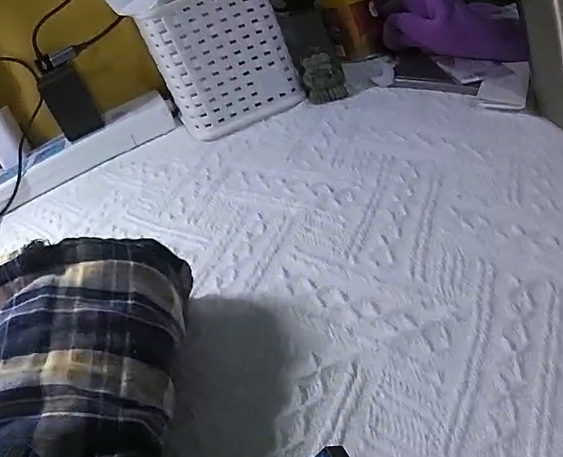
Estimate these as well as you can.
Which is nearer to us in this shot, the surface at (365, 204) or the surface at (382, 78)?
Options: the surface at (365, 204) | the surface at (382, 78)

the surface at (365, 204)

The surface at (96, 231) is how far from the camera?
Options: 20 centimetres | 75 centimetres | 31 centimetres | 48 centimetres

31 centimetres

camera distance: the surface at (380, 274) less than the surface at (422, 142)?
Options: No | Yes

Yes

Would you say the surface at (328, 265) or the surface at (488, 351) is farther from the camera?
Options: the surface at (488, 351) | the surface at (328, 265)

the surface at (328, 265)

